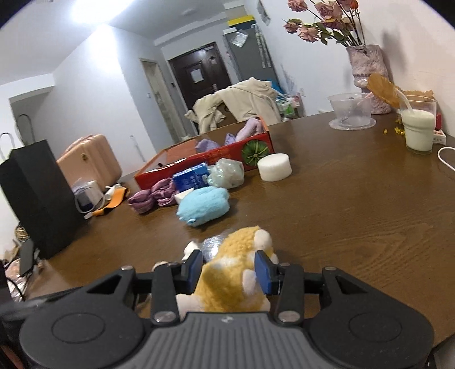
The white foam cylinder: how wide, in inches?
2.3 in
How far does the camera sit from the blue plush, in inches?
12.6 in
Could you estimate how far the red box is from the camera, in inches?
17.2 in
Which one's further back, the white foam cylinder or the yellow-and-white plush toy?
The white foam cylinder
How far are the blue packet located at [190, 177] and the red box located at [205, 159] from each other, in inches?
2.2 in
